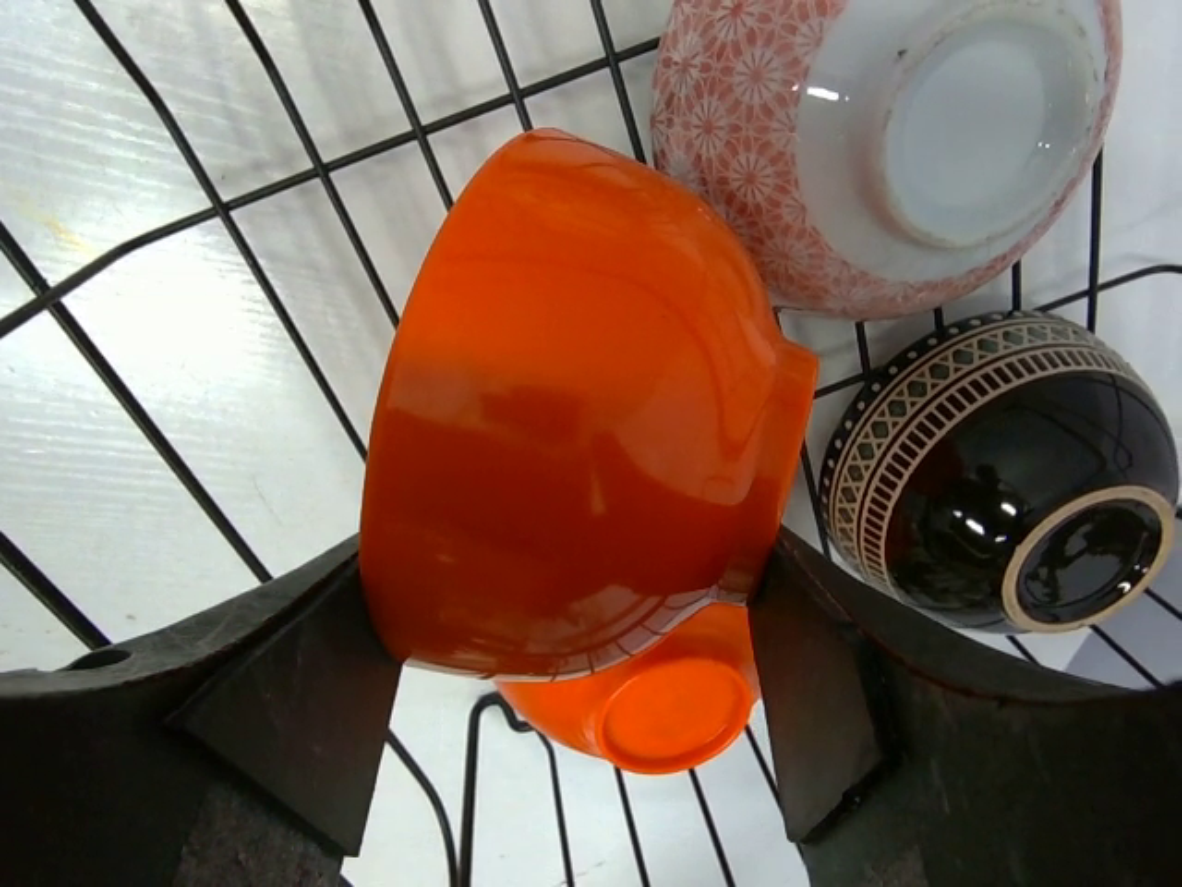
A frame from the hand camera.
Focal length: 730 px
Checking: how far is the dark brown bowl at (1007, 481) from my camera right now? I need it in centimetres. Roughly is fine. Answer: 20 cm
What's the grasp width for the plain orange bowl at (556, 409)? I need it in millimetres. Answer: 67 mm
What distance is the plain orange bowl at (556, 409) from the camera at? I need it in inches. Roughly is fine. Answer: 4 in
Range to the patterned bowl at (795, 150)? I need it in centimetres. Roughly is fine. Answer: 16 cm
